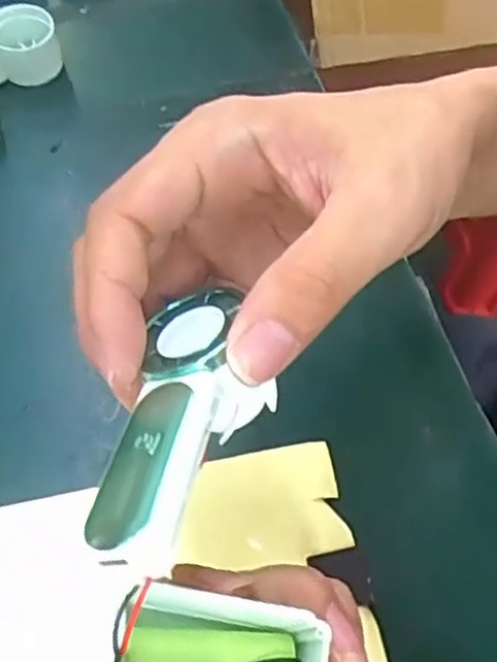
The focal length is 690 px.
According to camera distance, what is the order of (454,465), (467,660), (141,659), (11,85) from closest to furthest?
(141,659) → (467,660) → (454,465) → (11,85)

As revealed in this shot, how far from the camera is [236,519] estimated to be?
32.4 centimetres

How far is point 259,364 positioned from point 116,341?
41 mm

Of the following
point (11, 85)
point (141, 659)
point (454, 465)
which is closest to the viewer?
point (141, 659)

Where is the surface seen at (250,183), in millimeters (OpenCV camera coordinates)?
(1, -46, 211)

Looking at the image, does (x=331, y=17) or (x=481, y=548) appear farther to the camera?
(x=331, y=17)

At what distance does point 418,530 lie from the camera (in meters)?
0.334

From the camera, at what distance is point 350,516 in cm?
33.6

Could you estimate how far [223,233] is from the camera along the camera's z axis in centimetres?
23.3

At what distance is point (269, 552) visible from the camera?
0.320m

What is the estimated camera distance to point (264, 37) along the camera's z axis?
0.483 m

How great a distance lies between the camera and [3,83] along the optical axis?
455 mm

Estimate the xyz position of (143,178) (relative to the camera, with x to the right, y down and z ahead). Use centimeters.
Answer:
(-2.9, -4.3, 19.4)

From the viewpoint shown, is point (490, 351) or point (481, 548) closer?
point (481, 548)

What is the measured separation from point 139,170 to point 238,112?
3.4cm

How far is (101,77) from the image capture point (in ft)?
1.557

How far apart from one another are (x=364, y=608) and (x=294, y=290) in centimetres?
19.0

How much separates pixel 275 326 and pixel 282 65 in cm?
34.7

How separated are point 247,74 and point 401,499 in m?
0.303

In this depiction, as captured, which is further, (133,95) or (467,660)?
(133,95)

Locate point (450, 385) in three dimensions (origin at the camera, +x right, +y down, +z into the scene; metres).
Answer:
(0.108, 0.029, 0.366)

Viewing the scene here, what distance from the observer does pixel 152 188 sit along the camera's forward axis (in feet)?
0.645
